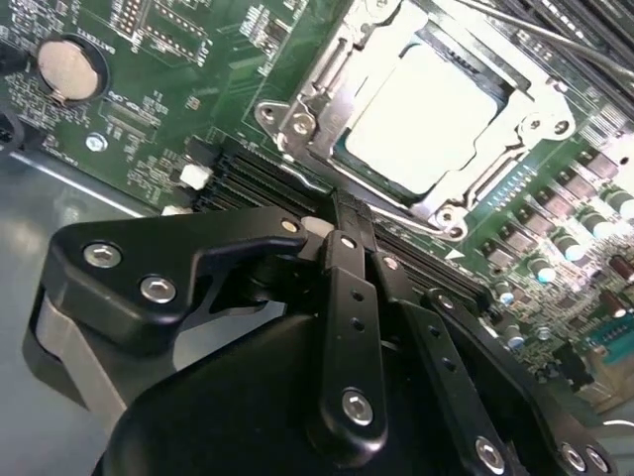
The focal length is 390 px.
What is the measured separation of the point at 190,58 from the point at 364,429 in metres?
0.13

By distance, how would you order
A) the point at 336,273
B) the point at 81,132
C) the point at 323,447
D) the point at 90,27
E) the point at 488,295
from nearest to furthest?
the point at 323,447 → the point at 336,273 → the point at 90,27 → the point at 81,132 → the point at 488,295

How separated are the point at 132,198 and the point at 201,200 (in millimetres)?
38

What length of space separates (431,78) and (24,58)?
0.470 feet

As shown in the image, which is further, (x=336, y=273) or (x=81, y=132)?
(x=81, y=132)

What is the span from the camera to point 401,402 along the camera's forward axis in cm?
7.9

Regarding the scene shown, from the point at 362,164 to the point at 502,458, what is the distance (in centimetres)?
10.9

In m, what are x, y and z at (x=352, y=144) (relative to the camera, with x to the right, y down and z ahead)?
(0.013, -0.033, 0.145)

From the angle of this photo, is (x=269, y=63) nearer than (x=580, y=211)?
Yes

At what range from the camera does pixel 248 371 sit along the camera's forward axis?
7.0 centimetres

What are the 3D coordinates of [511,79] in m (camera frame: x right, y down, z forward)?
(0.068, -0.054, 0.134)

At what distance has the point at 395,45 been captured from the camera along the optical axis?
0.13m

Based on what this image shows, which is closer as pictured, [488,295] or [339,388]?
[339,388]

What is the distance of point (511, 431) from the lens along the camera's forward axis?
92 millimetres

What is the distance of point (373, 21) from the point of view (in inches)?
4.90

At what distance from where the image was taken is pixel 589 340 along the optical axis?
207 millimetres

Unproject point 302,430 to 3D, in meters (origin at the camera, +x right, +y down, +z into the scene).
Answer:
(-0.002, 0.032, 0.064)

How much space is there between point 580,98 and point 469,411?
12.4 centimetres

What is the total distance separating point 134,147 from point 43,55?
4.1cm

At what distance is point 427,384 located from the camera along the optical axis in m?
0.08

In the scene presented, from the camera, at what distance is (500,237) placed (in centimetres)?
17.1

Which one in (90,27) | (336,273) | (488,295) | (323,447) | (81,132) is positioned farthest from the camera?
(488,295)

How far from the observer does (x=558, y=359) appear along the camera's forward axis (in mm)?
211
